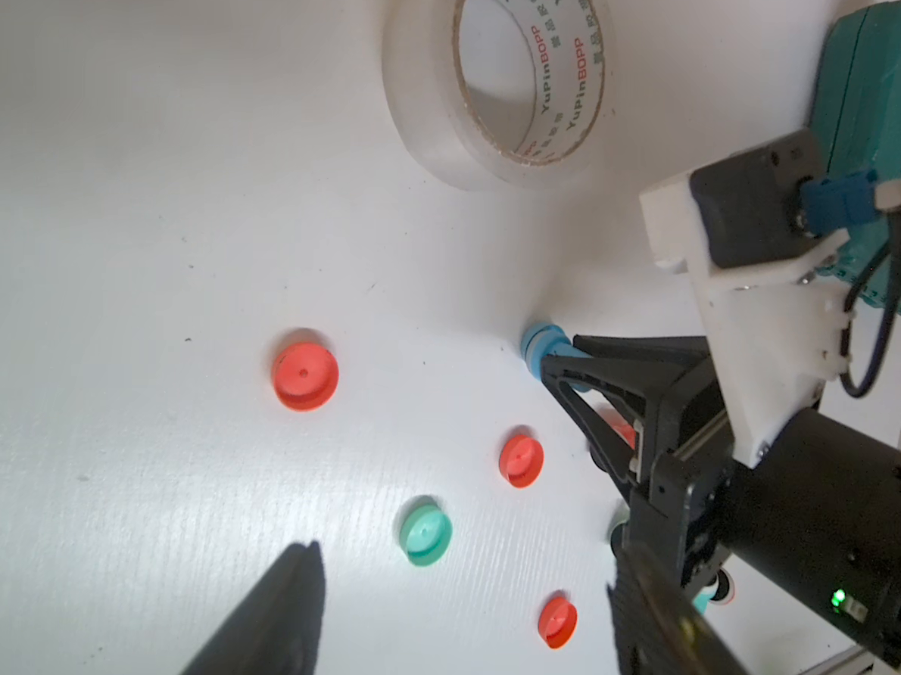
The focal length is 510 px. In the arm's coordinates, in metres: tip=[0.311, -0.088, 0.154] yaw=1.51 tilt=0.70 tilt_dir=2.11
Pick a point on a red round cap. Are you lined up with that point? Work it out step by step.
Red round cap: at (307, 368)
Going straight down, the gripper lands at: (277, 389)
Gap right in the image ≈ 0.012 m
Gap up in the image ≈ 0.006 m
Image right, in the arm's axes = (cos(yaw), sin(yaw)) = (cos(1.51), sin(1.51)) = (0.061, 0.998)
Image up, in the arm's axes = (-sin(yaw), cos(yaw)) = (-0.998, 0.061)
Move = gap right * image right + gap up * image up = 0.012 * (0.061, 0.998) + 0.006 * (-0.998, 0.061) = (-0.005, 0.012) m
Target = tip + move = (0.311, -0.088) + (-0.005, 0.012) = (0.306, -0.076) m
Length of the move = sqrt((-0.005)^2 + 0.012^2) = 0.013 m
Lined up (within 0.02 m)? 0.013 < 0.02, so yes
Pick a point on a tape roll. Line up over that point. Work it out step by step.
Tape roll: at (498, 37)
Going straight down, the gripper lands at: (277, 389)
Gap right in the image ≈ 0.108 m
Gap up in the image ≈ 0.148 m
Image right, in the arm's axes = (cos(yaw), sin(yaw)) = (cos(1.51), sin(1.51)) = (0.061, 0.998)
Image up, in the arm's axes = (-sin(yaw), cos(yaw)) = (-0.998, 0.061)
Move = gap right * image right + gap up * image up = 0.108 * (0.061, 0.998) + 0.148 * (-0.998, 0.061) = (-0.141, 0.117) m
Target = tip + move = (0.311, -0.088) + (-0.141, 0.117) = (0.170, 0.029) m
Length of the move = sqrt((-0.141)^2 + 0.117^2) = 0.183 m
Lined up before the move (within 0.02 m)? 0.183 >= 0.02, so no
